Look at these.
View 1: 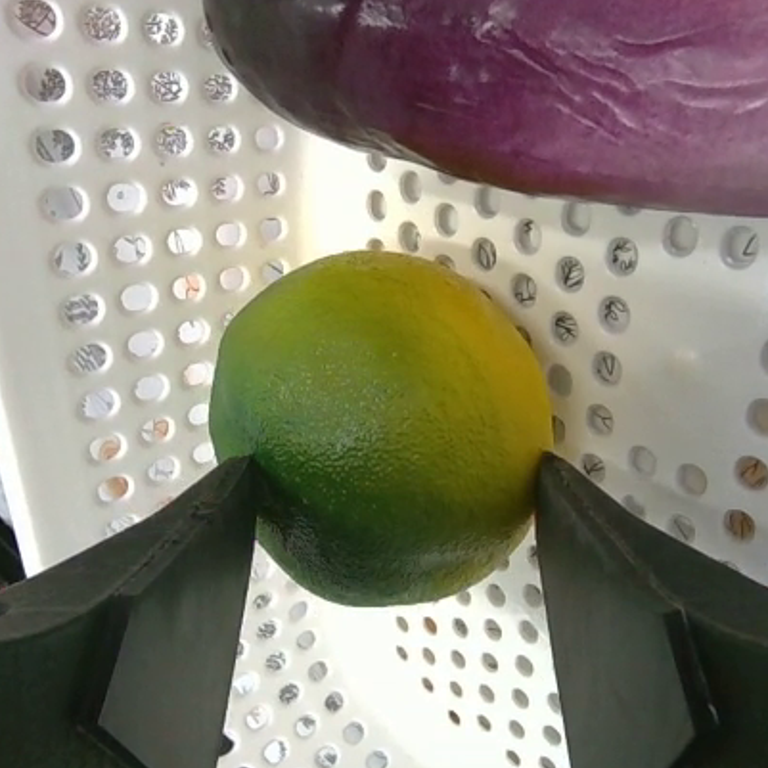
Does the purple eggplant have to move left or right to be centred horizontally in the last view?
left
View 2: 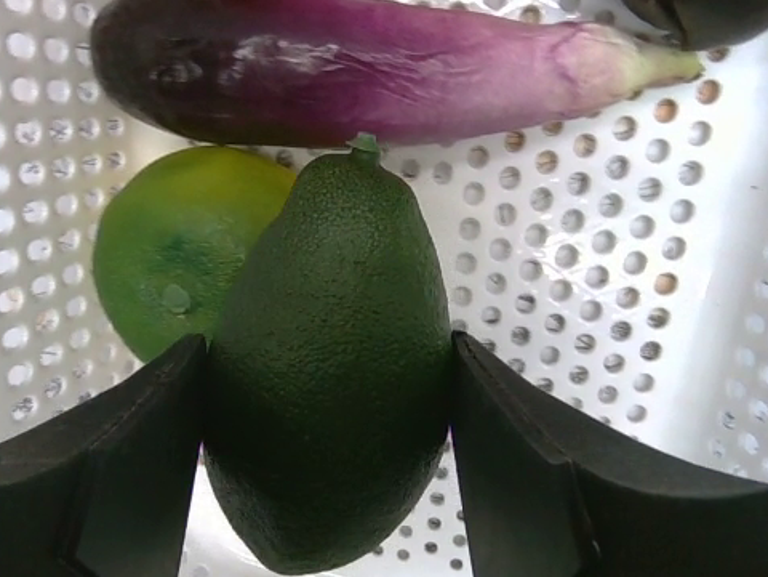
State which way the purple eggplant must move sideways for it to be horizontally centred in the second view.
right
